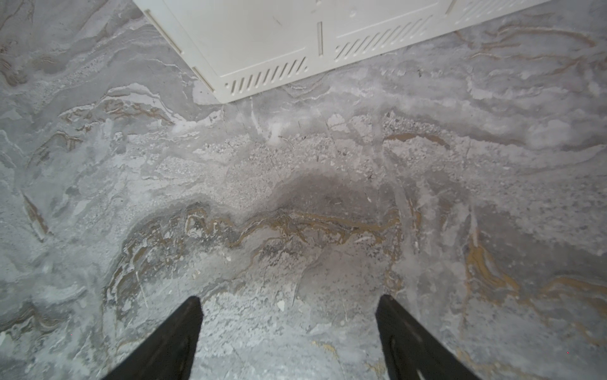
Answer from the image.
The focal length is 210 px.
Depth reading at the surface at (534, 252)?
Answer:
12.1 cm
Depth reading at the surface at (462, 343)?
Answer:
11.9 cm
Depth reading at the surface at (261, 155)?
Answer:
16.1 cm
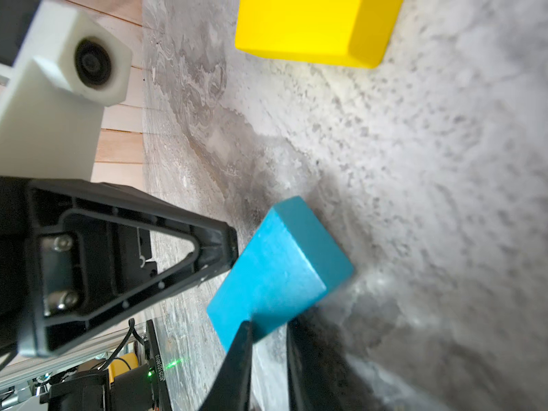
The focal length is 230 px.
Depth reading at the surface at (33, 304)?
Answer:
9.1 cm
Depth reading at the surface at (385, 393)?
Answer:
6.7 cm
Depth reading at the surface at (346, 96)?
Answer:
7.0 cm
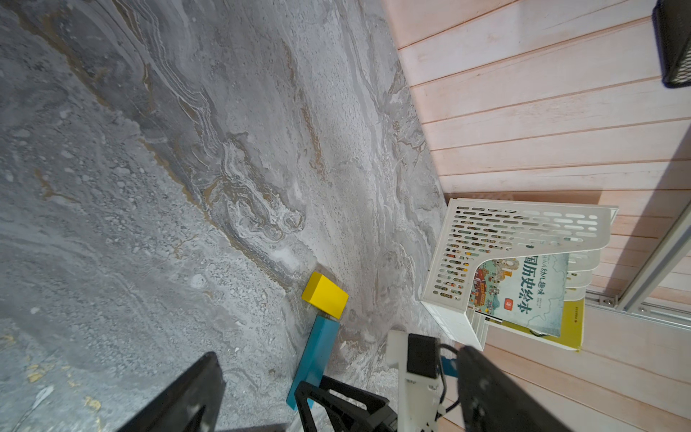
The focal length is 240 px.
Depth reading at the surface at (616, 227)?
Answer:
47.7 cm
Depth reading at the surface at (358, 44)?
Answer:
29.2 cm
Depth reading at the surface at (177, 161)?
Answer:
16.4 cm
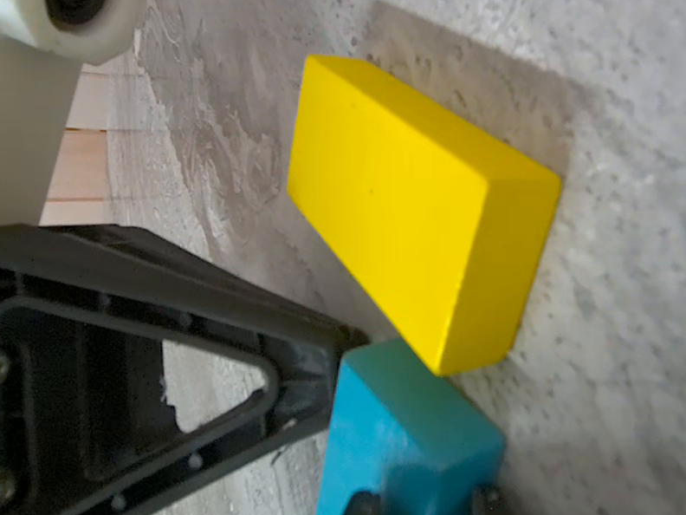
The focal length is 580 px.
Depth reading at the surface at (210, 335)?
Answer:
12.8 cm
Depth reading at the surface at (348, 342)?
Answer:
12.6 cm
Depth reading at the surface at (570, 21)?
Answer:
7.5 cm
